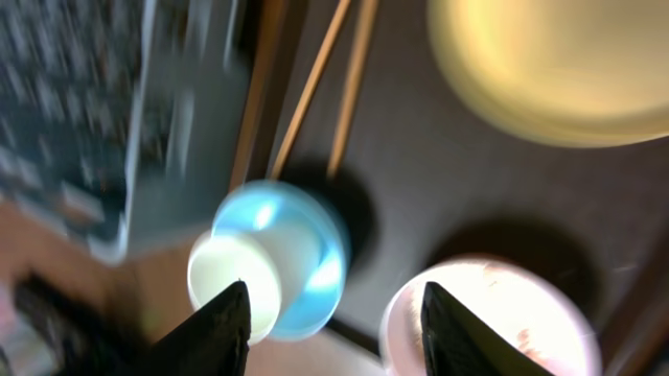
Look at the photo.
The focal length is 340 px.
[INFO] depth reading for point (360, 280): 28.5 centimeters
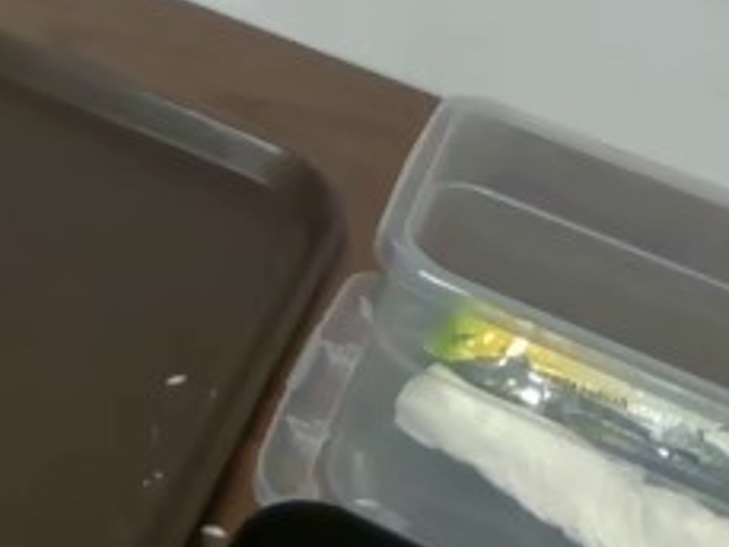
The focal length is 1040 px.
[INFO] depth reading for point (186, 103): 51.0 centimeters
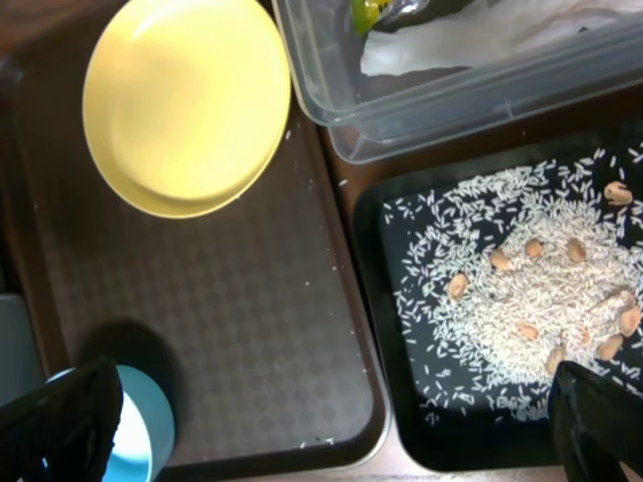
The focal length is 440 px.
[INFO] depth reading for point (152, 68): 36.2 centimeters
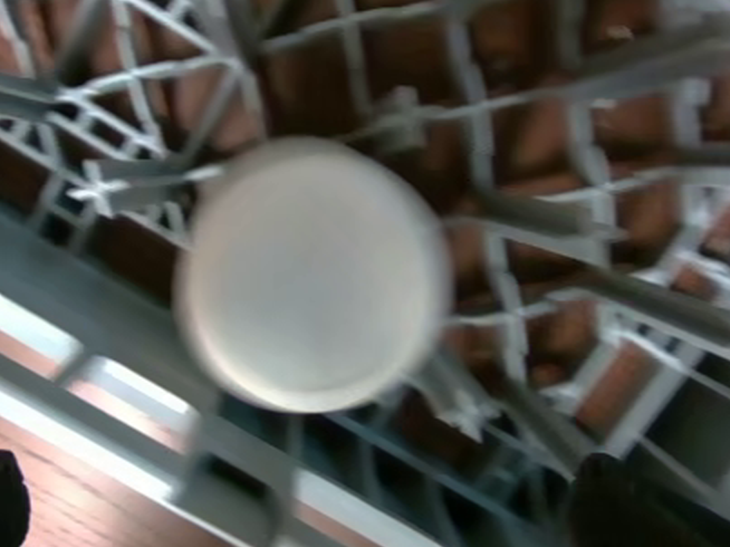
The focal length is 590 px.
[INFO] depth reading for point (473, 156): 22.0 centimeters
